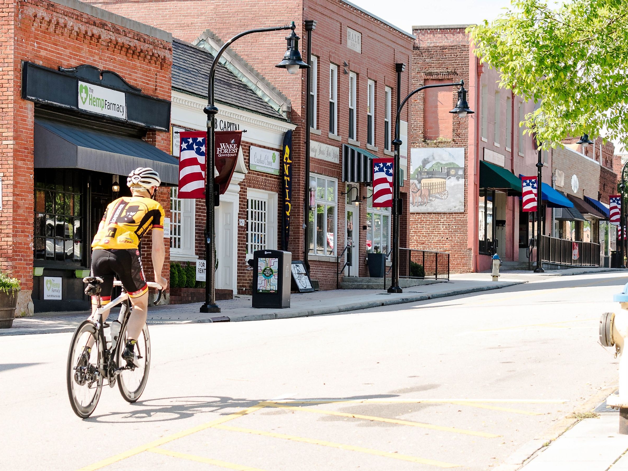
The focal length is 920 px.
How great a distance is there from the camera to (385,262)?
34007mm

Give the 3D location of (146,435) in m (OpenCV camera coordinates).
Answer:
(-1.29, 1.55, 7.08)

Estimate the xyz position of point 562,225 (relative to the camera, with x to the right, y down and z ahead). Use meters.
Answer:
(15.42, -0.63, 56.95)

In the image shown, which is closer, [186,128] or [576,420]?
[576,420]

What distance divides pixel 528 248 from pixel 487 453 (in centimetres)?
4209

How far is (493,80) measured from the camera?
4452 centimetres

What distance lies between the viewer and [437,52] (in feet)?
138

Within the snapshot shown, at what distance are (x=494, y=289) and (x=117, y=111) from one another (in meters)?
15.5

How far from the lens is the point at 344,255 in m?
32.1

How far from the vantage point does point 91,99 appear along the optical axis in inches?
776

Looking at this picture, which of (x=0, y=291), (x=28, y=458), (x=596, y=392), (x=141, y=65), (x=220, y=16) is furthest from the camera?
(x=220, y=16)

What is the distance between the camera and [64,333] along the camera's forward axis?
1577 centimetres

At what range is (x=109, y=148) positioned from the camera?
63.5ft

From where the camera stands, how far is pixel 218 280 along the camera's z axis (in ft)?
85.5

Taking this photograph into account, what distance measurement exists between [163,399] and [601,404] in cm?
400

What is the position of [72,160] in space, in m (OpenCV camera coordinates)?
(-4.75, -1.48, 18.03)

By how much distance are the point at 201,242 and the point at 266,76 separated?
742cm

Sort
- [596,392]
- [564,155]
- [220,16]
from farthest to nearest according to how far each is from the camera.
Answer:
[564,155] → [220,16] → [596,392]

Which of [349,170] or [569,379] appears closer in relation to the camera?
[569,379]

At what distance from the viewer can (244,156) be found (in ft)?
86.9

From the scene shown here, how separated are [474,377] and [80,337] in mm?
4608

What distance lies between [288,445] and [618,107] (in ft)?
35.7

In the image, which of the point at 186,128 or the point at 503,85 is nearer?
the point at 503,85
